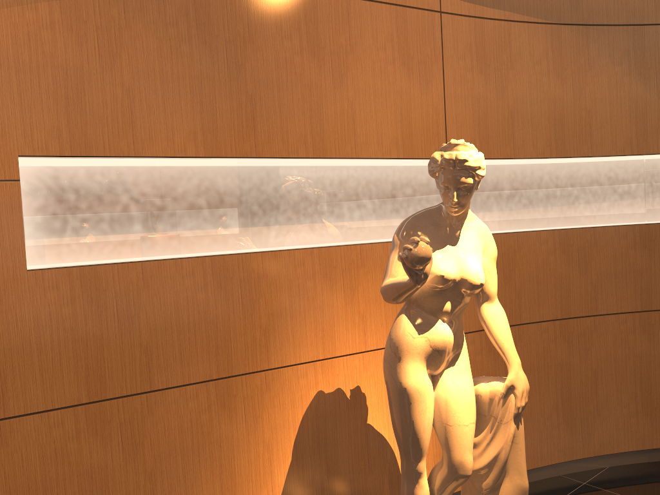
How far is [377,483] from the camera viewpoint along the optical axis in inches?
109

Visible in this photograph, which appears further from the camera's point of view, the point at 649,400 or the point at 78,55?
the point at 649,400

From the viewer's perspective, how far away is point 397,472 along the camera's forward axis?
9.27 ft

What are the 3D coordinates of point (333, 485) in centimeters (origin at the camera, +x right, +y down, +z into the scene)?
(2, 110, 265)

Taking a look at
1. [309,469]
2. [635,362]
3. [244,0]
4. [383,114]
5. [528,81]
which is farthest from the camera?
[635,362]

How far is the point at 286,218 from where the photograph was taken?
2.52 metres

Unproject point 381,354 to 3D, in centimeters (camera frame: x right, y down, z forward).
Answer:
(25, 52, 277)

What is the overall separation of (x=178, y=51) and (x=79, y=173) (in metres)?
0.62

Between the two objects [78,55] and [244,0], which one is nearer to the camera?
[78,55]

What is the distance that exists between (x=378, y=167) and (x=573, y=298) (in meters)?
1.45

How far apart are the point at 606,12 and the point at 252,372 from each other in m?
2.80

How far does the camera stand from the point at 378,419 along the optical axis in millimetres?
2766

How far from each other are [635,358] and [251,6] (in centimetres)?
288

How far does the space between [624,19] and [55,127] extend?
3080 millimetres

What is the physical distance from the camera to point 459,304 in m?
2.18

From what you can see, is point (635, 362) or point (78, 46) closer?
point (78, 46)

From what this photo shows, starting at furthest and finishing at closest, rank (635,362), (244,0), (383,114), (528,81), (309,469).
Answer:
(635,362) → (528,81) → (383,114) → (309,469) → (244,0)

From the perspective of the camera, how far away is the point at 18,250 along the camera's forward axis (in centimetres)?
202

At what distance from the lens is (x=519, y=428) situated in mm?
2218

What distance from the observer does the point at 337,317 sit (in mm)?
2648

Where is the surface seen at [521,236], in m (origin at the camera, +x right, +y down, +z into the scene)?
(1.06, -0.06, 3.17)

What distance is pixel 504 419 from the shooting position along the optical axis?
2209mm

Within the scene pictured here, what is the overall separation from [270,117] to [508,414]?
5.10 feet
